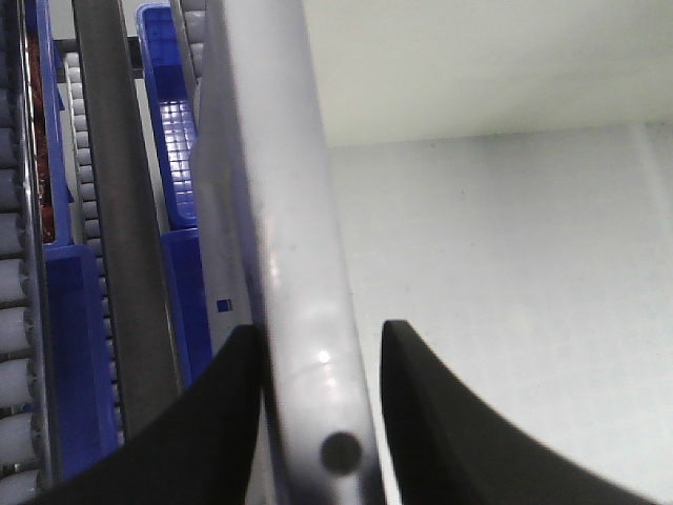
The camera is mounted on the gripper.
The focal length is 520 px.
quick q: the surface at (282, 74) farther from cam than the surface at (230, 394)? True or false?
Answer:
True.
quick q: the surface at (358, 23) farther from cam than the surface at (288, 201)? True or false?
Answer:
True.
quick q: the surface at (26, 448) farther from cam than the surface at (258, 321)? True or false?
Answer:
True.
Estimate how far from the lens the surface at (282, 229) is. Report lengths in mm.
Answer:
105
